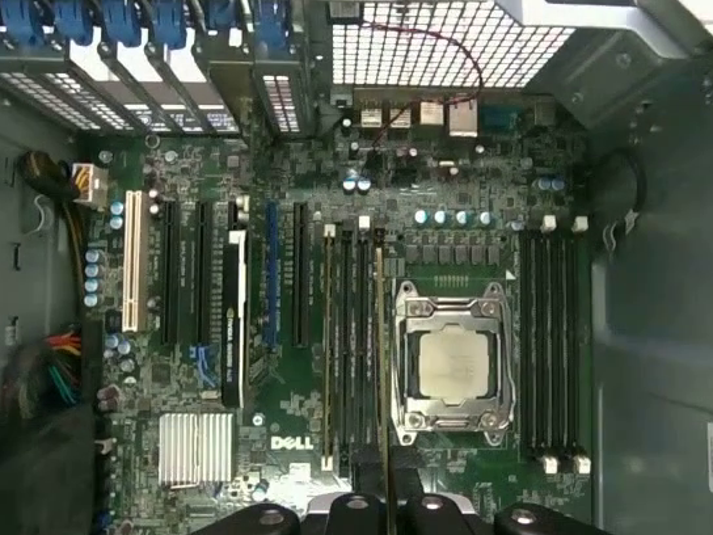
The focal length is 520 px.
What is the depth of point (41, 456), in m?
0.246
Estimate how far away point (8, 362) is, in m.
0.259
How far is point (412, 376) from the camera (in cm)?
32.5
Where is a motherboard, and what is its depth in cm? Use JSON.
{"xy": [332, 308], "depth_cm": 32.7}
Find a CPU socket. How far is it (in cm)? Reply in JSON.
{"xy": [451, 361], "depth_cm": 32.2}
